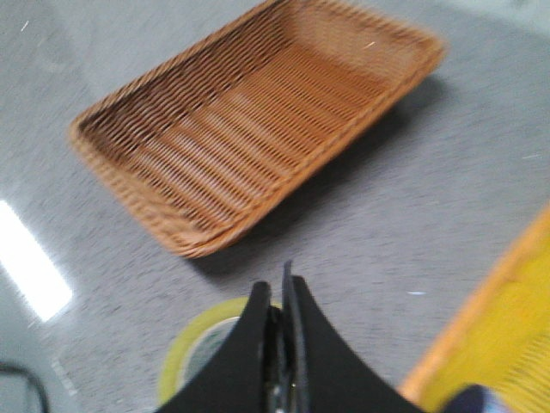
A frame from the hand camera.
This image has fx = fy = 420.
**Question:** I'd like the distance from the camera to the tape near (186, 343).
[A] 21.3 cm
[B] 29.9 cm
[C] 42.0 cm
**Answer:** [B]

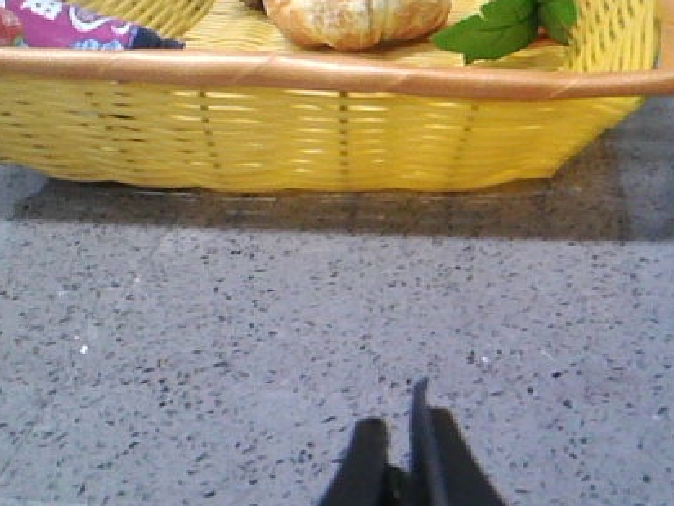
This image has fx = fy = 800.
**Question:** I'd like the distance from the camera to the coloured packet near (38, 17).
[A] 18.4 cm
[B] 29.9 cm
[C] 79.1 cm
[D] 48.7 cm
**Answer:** [B]

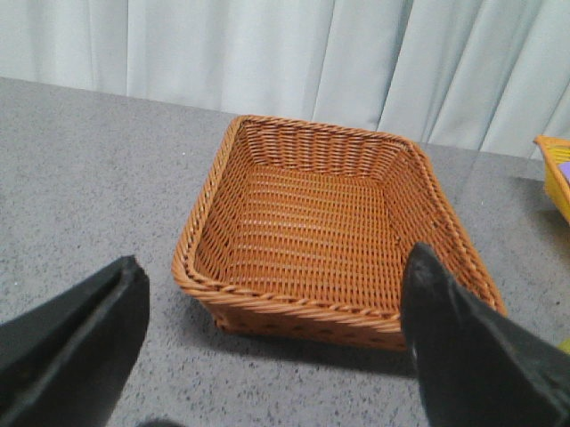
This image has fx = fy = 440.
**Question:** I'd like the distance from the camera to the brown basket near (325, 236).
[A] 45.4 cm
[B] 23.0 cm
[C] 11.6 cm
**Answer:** [A]

